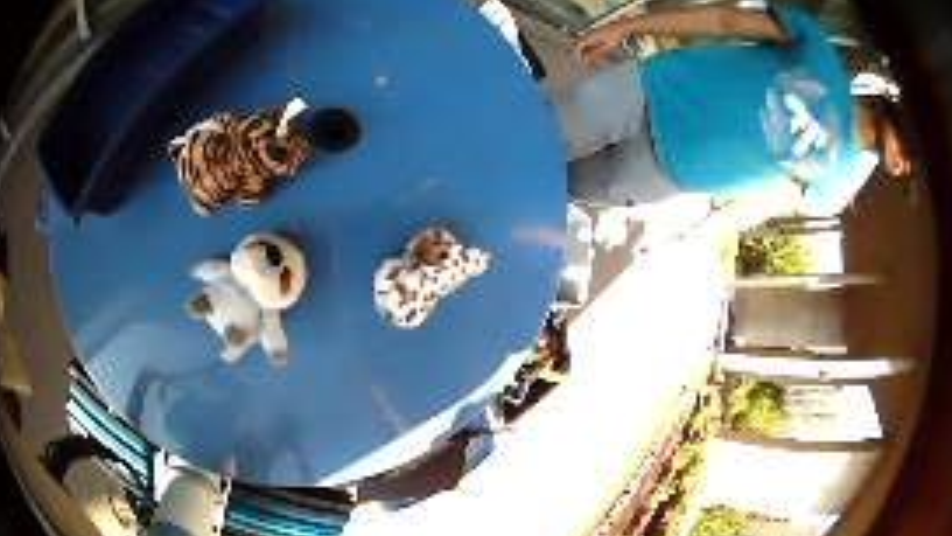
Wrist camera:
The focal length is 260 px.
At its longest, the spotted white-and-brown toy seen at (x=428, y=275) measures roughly 13.5 cm.
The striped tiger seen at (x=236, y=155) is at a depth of 22.4 cm.
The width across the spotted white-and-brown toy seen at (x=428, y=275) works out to 9.0 cm.
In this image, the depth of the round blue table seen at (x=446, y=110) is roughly 43.7 cm.
